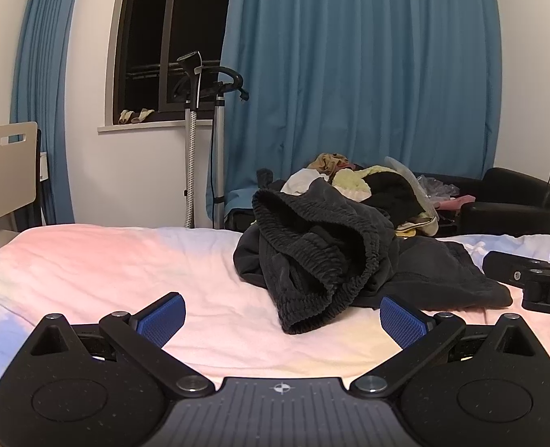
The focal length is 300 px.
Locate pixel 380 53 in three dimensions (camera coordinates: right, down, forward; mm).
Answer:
(553, -897, 1349)

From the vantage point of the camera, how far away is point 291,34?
4.254 ft

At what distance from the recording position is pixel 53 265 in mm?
414

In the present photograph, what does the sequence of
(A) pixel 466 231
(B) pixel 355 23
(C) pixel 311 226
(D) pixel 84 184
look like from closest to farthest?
(C) pixel 311 226 → (A) pixel 466 231 → (B) pixel 355 23 → (D) pixel 84 184

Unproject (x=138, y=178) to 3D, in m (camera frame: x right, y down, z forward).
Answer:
(-0.762, -0.253, 1.559)

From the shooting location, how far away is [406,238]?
0.531 meters

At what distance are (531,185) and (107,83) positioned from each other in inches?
93.80

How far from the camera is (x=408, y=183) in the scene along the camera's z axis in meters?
1.198

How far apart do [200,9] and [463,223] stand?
1696 mm

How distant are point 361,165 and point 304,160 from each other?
12.37 inches

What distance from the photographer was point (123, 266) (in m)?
0.448

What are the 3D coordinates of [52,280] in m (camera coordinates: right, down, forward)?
(-0.357, 0.091, 0.383)

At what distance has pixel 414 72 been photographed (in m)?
1.357

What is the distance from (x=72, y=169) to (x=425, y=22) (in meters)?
2.244

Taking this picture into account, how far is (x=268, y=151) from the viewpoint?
1.526m

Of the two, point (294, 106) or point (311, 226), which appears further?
point (294, 106)

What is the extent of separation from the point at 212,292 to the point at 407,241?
35.3cm

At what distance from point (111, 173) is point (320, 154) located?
117.6 centimetres

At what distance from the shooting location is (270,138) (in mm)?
1499

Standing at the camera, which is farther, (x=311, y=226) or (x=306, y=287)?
(x=311, y=226)

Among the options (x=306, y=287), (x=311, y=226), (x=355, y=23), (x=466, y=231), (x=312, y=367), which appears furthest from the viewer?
(x=355, y=23)

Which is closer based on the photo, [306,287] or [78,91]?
[306,287]

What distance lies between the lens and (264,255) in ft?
1.467
